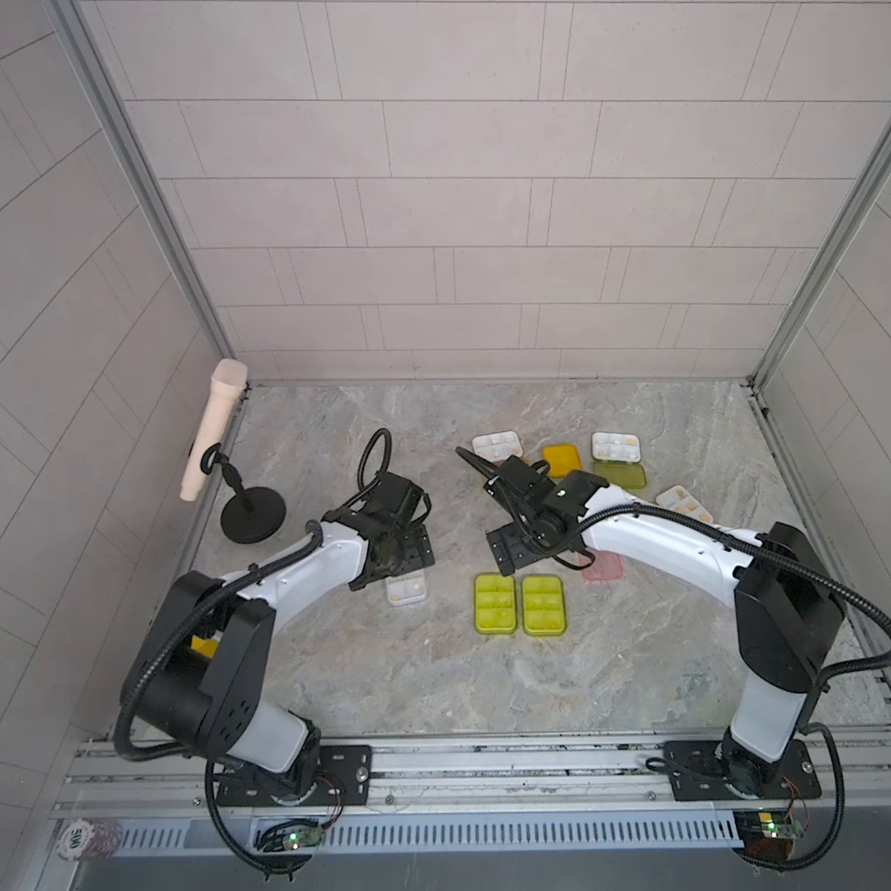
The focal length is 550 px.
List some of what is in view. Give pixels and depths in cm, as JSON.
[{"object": "black microphone stand", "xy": [255, 510], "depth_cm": 101.3}, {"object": "beige microphone", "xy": [229, 376], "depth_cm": 79.4}, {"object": "aluminium rail frame", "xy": [415, 777], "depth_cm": 74.3}]
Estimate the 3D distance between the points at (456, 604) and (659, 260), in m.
0.734
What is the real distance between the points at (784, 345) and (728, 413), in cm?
18.8
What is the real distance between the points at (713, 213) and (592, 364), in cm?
39.4
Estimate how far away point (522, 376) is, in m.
1.259
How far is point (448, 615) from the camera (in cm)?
88.9
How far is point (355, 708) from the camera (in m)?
0.798
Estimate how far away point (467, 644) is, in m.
0.859
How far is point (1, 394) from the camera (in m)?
0.649
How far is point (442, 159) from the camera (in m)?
0.898
